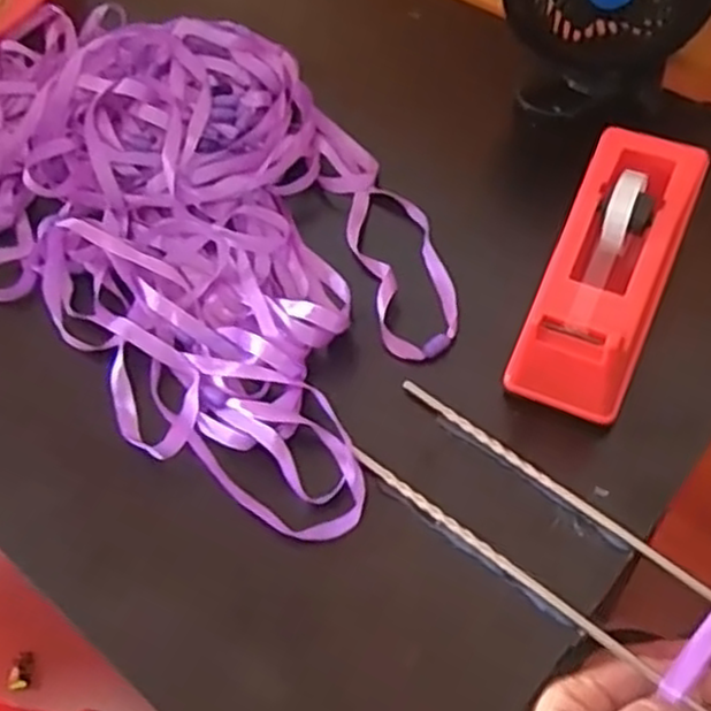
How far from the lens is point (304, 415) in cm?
46.4

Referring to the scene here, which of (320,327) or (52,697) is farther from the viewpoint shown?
(52,697)

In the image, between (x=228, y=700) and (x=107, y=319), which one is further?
(x=107, y=319)

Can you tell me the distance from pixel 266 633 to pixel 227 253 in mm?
221

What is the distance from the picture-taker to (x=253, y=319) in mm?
485

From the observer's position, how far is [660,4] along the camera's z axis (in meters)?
0.53

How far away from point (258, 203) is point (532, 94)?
206 millimetres

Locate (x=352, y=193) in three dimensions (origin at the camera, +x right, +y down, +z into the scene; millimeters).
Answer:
(-2, -103, 545)

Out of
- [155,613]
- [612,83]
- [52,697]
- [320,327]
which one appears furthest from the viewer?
[52,697]

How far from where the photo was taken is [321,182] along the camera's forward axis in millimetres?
557

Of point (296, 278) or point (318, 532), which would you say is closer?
point (318, 532)

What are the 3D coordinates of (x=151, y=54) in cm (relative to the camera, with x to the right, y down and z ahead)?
(-13.6, -20.1, 57.4)

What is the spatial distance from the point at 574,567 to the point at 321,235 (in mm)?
272

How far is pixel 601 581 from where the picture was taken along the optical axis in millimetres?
400

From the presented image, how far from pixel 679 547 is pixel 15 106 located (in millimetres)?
758

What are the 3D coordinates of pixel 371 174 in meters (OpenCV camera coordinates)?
(0.010, -0.116, 0.548)

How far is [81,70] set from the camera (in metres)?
0.55

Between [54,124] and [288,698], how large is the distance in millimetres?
376

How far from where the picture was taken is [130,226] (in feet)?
1.77

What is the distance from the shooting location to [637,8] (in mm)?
540

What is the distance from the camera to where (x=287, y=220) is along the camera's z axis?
53.9 cm

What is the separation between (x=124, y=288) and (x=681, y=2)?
381 millimetres

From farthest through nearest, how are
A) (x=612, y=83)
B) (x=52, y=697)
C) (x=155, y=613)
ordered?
(x=52, y=697) > (x=612, y=83) > (x=155, y=613)
